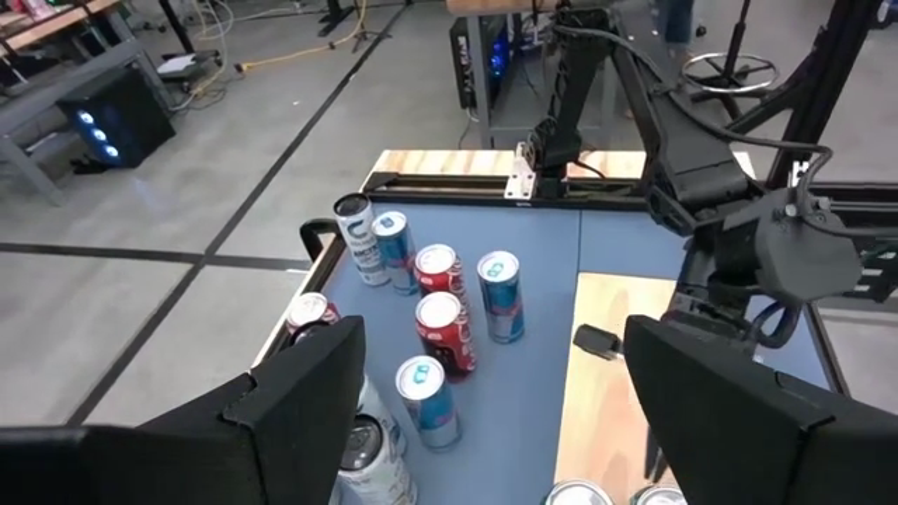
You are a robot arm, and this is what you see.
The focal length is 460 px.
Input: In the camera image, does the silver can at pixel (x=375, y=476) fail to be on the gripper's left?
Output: No
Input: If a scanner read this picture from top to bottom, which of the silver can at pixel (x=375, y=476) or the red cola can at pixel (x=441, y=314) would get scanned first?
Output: The red cola can
